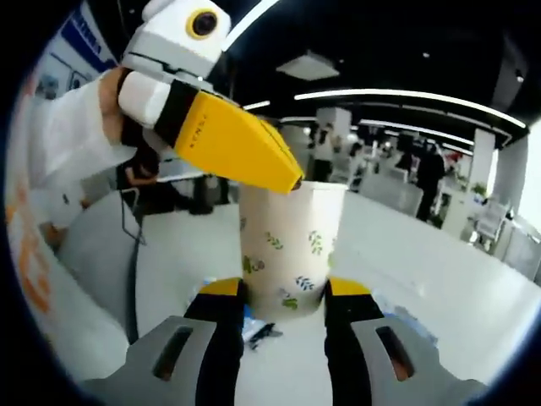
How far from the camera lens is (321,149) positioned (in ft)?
10.972

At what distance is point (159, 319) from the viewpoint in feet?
0.712

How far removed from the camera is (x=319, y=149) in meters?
3.384

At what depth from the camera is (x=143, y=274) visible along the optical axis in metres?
0.307

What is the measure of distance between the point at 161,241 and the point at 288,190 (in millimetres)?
542

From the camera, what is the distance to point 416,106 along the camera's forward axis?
299.3 cm

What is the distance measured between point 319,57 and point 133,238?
335.8 centimetres

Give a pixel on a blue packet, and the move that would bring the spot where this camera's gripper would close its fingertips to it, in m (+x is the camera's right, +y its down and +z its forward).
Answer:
(249, 320), offset (-0.055, 0.123, 0.087)

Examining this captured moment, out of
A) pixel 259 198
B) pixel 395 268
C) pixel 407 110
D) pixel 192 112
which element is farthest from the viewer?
pixel 407 110

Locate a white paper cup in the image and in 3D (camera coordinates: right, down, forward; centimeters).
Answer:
(290, 249), at (0.5, 2.3, 7.8)

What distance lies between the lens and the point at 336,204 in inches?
3.26

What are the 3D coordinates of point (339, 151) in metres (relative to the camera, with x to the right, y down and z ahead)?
(1.109, -0.863, 3.136)

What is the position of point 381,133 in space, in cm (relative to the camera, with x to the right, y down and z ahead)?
(201.8, -128.7, 297.5)

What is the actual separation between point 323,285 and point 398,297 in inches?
15.47

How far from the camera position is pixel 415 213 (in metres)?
0.856

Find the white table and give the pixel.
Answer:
(473,296)

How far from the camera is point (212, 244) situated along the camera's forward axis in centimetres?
48.2

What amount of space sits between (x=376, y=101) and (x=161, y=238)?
489.6 centimetres

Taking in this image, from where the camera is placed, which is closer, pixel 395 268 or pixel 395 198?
pixel 395 268

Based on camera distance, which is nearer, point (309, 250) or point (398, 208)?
point (309, 250)
